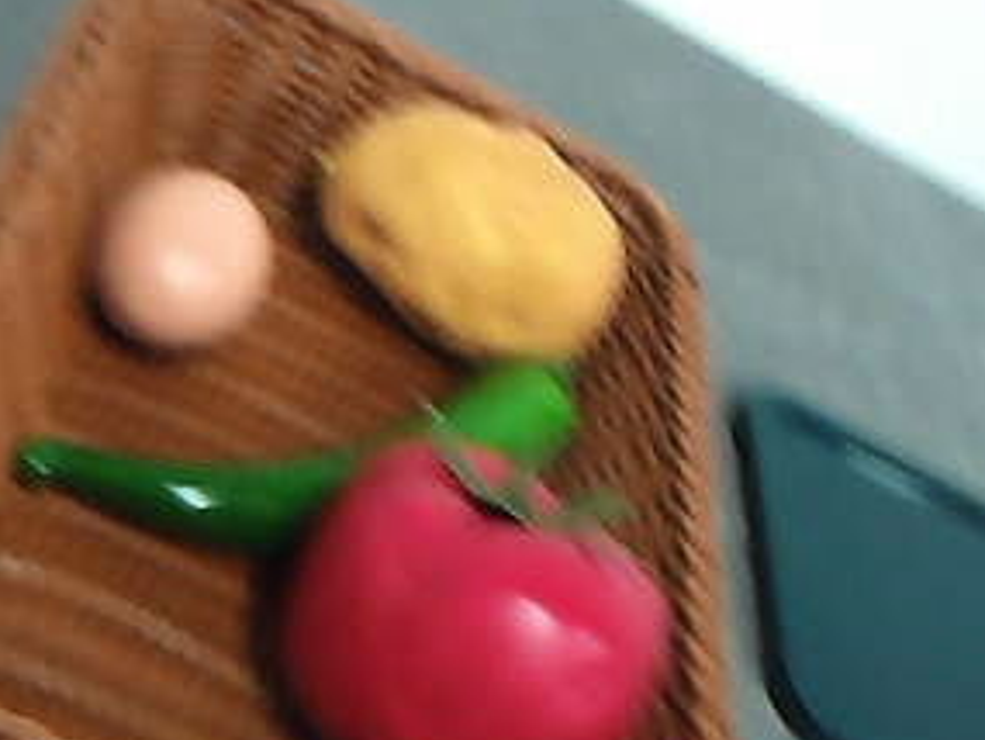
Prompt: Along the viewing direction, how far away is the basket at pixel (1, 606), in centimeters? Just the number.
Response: 33.2

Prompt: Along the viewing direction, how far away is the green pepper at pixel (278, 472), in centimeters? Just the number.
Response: 36.8

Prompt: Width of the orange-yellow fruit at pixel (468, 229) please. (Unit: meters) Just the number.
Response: 0.064

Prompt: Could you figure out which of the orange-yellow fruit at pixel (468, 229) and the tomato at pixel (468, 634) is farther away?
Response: orange-yellow fruit

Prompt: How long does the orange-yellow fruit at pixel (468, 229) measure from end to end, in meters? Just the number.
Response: 0.090

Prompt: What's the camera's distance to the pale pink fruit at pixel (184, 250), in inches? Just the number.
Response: 14.9

